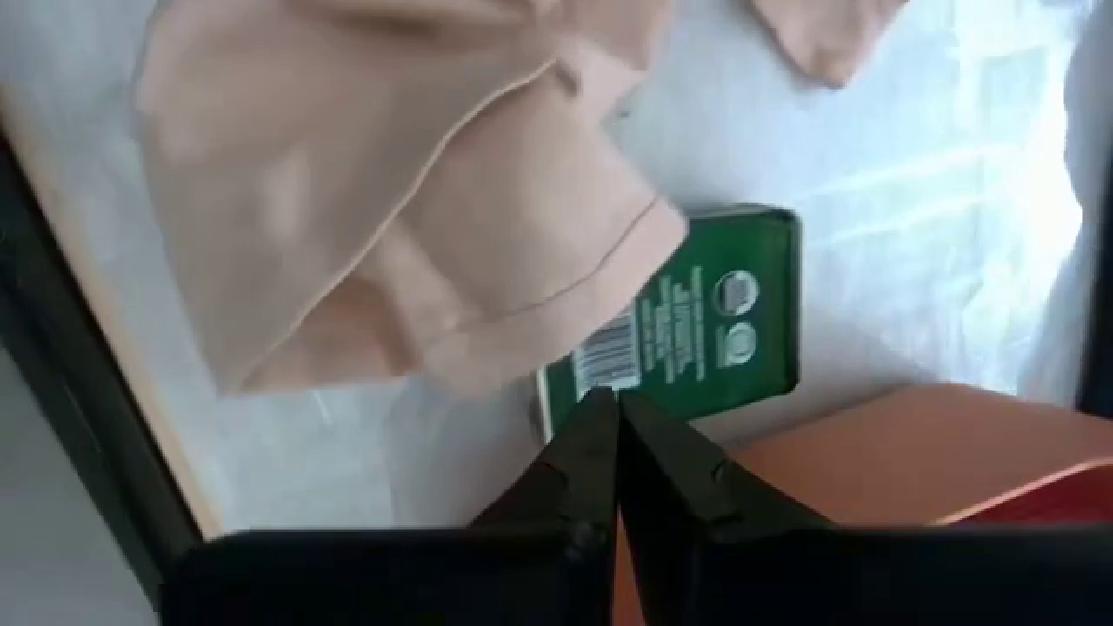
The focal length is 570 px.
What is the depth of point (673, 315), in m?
0.159
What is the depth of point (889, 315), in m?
0.219
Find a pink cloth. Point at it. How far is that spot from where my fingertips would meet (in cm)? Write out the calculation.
Where the fingertips would meet: at (618, 411), depth ≈ 10.9 cm
Pink cloth: at (414, 223), depth ≈ 12.0 cm
Forward = object depth − fingertip depth = 12.0 − 10.9 = 1.1 cm
Right of the fingertips ≈ -4.2 cm
Down from the fingertips ≈ -3.8 cm
Straight-line distance = √(forward² + right² + down²) = √(1.1² + (-4.2)² + (-3.8)²) = 5.8 cm
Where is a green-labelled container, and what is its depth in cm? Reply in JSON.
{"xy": [701, 345], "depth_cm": 16.3}
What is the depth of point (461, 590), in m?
0.036
